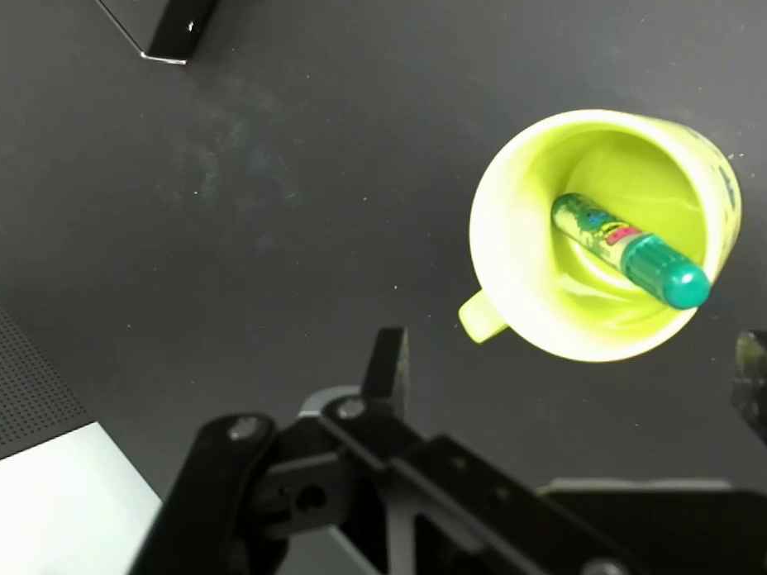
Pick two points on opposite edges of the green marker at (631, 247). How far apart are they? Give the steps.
Actual span ≈ 1.6 cm
Endpoints: (616, 269), (643, 232)
Apparent span = √((643 - 616)² + (269 - 232)²) = 46 px
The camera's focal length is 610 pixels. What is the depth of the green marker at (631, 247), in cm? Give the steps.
Depth = focal length × actual span / apparent span = 610 × 1.6 / 46 = 21.2 cm
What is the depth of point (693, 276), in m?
0.180
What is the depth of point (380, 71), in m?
0.346
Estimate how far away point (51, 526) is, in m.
0.875
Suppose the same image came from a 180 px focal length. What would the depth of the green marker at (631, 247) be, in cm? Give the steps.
Depth = focal length × actual span / apparent span = 180 × 1.6 / 46 = 6.3 cm
